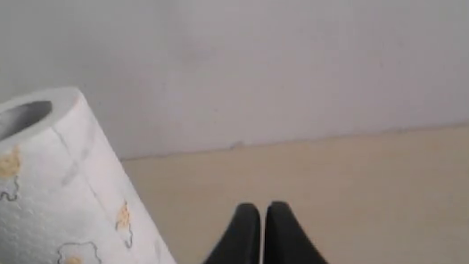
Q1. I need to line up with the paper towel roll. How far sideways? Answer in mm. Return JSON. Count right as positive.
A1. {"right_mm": -101}

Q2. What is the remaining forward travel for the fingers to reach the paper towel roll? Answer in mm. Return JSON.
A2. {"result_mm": 96}

